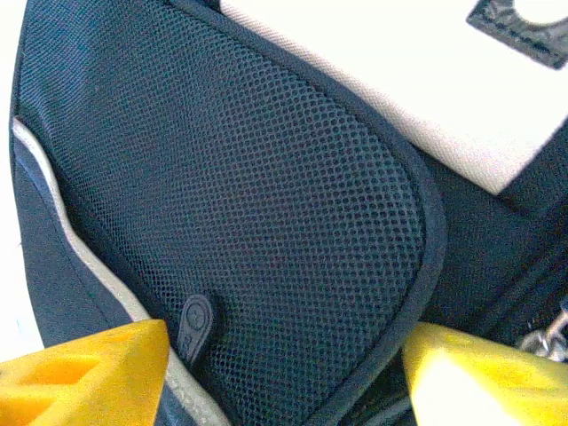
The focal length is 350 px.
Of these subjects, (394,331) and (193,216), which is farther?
(193,216)

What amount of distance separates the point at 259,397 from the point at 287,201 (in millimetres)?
58

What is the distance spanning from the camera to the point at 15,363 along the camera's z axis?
68 millimetres

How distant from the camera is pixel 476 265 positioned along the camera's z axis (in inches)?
3.88

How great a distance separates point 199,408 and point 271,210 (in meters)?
0.06

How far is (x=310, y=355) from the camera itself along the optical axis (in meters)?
0.10

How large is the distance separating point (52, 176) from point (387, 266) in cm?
15.7

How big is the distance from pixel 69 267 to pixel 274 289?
0.358ft

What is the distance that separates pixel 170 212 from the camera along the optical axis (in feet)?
0.41

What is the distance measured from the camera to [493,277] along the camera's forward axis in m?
0.10

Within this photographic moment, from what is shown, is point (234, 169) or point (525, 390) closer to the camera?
point (525, 390)

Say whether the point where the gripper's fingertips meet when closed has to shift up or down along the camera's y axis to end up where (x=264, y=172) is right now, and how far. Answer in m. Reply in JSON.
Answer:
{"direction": "up", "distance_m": 0.046}

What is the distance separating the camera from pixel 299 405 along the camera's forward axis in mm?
95

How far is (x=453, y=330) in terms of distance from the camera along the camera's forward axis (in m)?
0.08

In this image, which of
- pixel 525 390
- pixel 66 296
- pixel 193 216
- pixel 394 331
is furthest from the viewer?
pixel 66 296

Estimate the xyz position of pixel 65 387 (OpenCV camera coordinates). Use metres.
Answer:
(-0.038, 0.031, 0.061)

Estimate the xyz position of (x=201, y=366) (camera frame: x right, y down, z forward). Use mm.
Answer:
(-27, 51, 115)

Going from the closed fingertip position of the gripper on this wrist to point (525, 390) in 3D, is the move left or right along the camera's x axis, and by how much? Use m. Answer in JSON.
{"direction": "right", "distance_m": 0.041}

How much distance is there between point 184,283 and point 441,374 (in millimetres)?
84

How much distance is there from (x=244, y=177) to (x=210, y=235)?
0.075 feet

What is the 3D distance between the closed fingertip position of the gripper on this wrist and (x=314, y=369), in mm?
12

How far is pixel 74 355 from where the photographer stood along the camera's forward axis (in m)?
0.07

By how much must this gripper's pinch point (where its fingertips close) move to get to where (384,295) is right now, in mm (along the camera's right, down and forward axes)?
(27, -11, 2)

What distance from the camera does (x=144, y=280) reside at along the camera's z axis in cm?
13.4

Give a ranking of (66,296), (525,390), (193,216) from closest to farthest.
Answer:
1. (525,390)
2. (193,216)
3. (66,296)

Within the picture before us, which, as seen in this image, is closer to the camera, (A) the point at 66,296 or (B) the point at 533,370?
(B) the point at 533,370

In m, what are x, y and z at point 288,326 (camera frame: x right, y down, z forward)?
(0.002, 0.033, 0.103)
